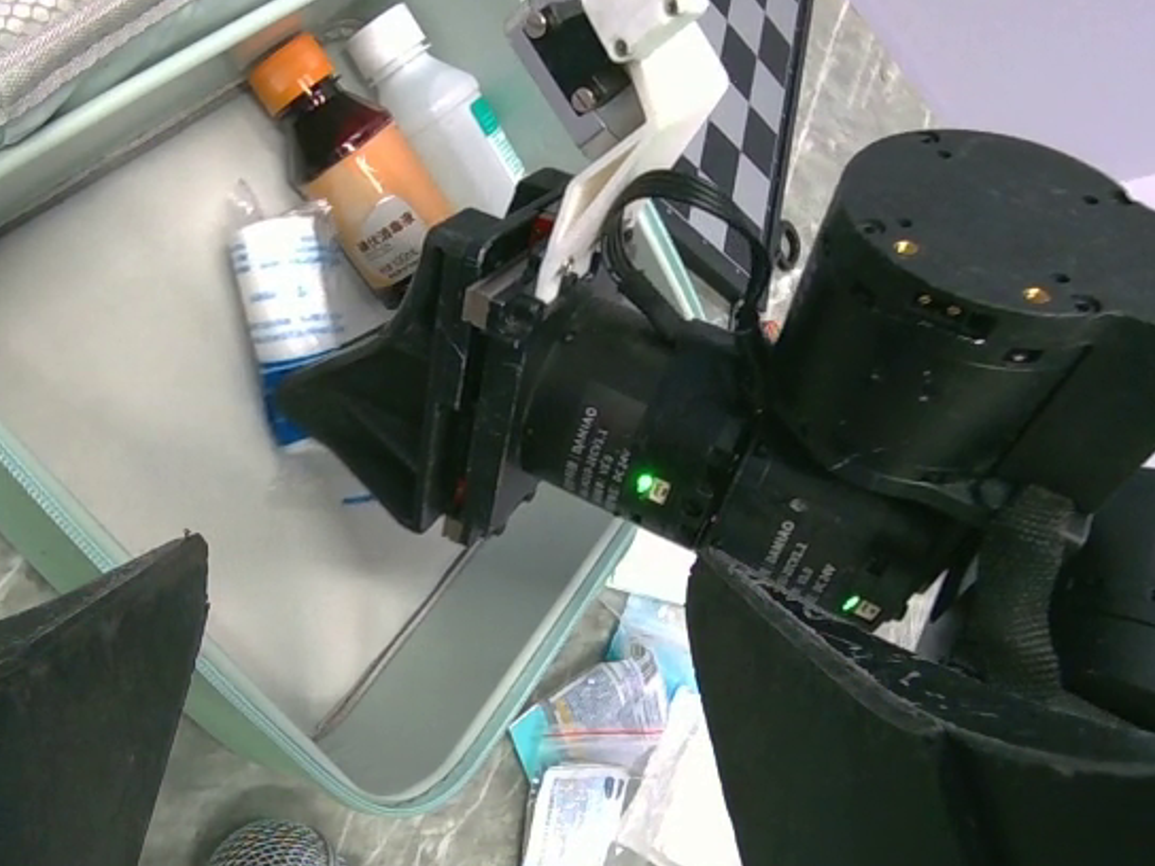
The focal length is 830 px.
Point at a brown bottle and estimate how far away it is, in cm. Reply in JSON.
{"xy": [355, 160], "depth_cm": 29.8}
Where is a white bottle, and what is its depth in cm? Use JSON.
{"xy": [434, 100], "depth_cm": 32.2}
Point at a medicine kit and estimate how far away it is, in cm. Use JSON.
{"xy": [39, 126], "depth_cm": 20.0}
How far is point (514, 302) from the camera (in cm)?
20.3
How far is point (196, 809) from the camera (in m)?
0.298
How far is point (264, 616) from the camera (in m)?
0.308
